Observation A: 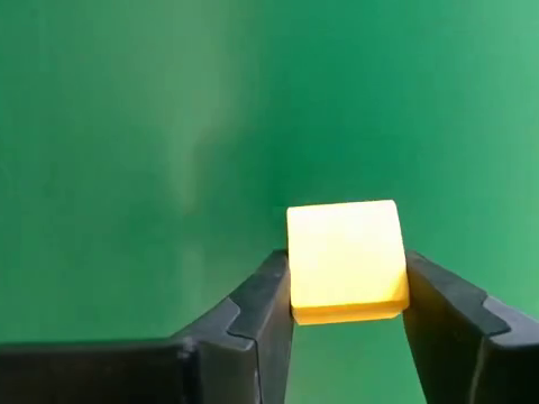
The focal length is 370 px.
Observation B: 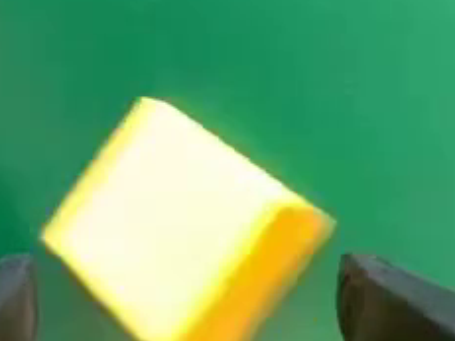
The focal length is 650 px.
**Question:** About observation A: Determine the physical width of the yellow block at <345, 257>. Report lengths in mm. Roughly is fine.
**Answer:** 30 mm

